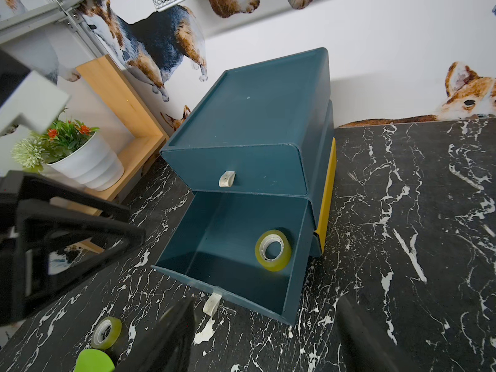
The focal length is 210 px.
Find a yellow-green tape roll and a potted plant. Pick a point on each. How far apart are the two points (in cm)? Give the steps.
Yellow-green tape roll: pixel (274, 235), depth ≈ 29.2 cm
Potted plant: pixel (71, 148), depth ≈ 51.8 cm
Offset across the image ≈ 52.0 cm
Depth offset = 51.8 − 29.2 = 22.6 cm
Distance = √(offset across the image² + depth offset²) = √(52.0² + 22.6²) = 56.7 cm
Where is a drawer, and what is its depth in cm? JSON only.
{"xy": [208, 254], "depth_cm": 32.9}
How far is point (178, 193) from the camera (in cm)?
58.4
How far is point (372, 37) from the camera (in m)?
0.41
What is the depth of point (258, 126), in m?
0.23
